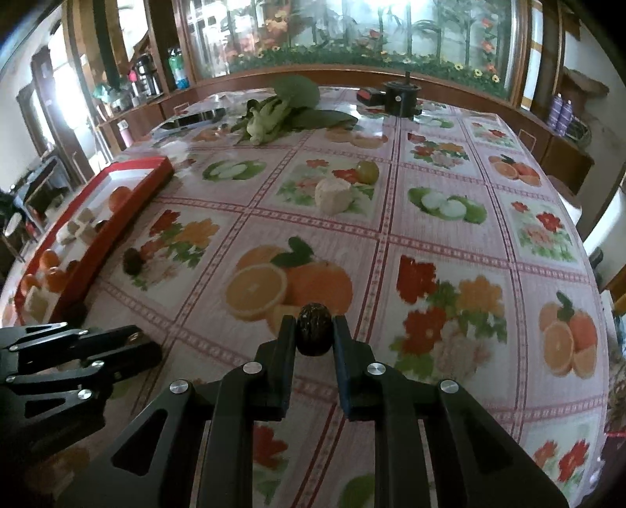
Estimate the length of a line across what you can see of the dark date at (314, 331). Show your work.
Real span ≈ 2.7 cm
Opposite edges: (314, 302), (314, 356)
Span in pixels = 356 - 302 = 54 px
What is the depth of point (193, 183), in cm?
25.1
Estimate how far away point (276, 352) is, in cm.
8.7
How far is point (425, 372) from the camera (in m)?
0.12
